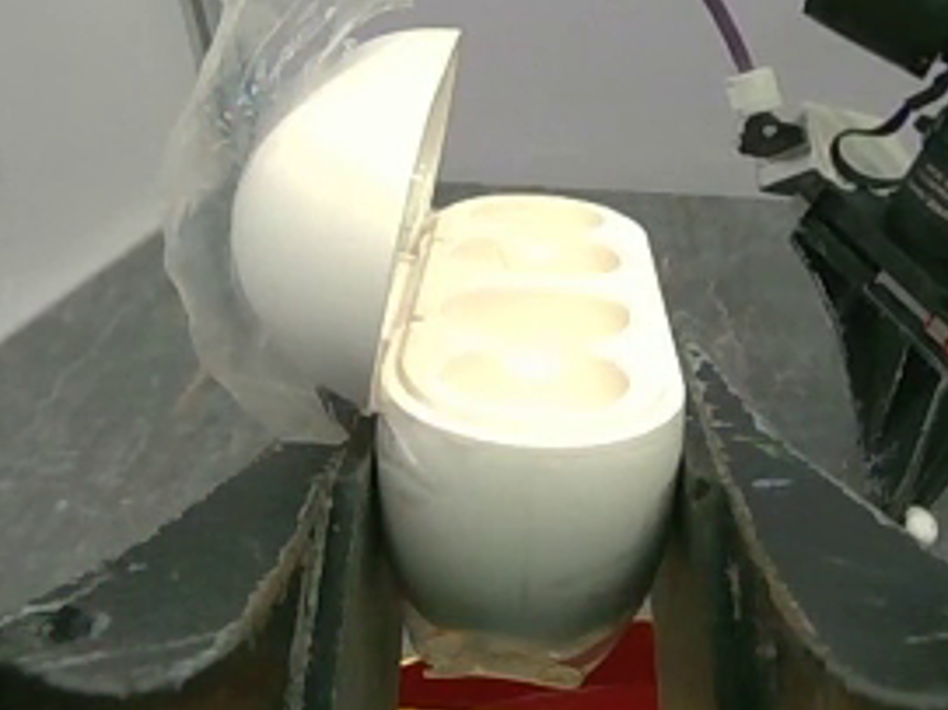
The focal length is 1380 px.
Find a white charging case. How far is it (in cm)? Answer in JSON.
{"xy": [498, 327], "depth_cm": 11.6}
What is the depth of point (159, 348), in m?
0.786
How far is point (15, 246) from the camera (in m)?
0.877
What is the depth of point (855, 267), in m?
0.522
